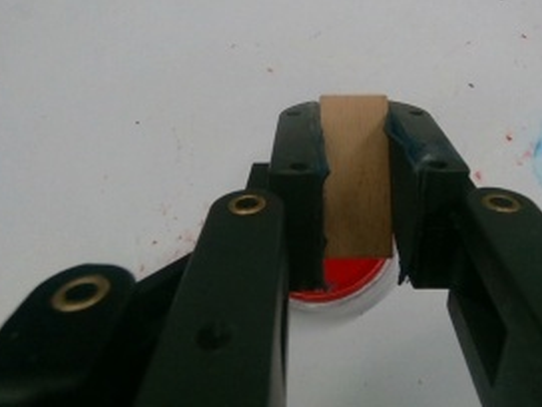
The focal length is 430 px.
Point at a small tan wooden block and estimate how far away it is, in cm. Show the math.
Position in the image: (355, 172)
Opposite edges: (353, 97), (358, 256)
Apparent size = sqrt((358 - 353)**2 + (256 - 97)**2) = 159 px
Physical size ~ 3.7 cm
Depth = focal length * physical size / apparent size = 430 * 3.7 / 159 = 10.0 cm
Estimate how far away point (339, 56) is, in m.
0.263
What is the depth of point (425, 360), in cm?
19.2
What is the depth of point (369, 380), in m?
0.190
